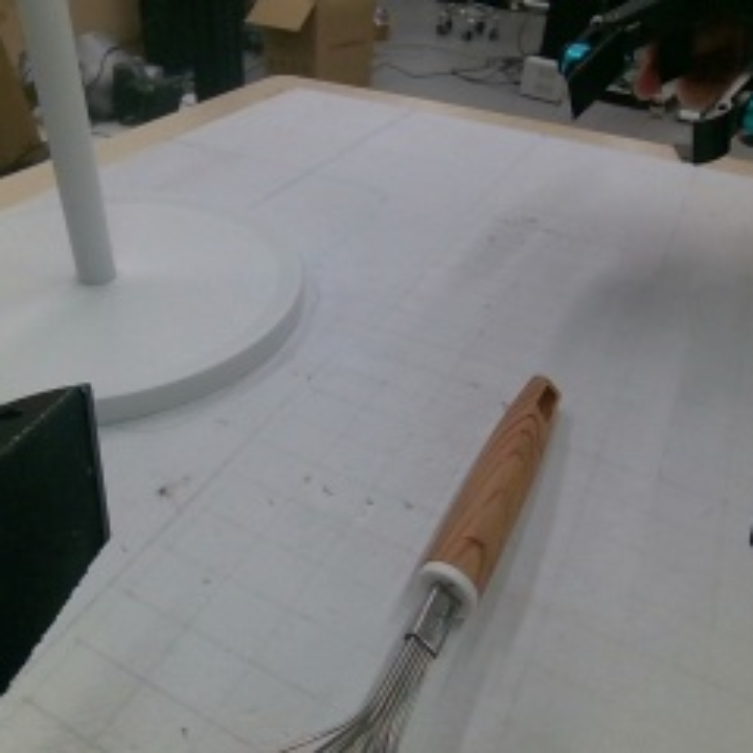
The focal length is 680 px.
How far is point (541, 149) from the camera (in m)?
0.569
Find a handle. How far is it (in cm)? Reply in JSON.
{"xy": [459, 563], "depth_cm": 20.0}
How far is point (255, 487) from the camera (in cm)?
25.0
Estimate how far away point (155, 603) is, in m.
0.209
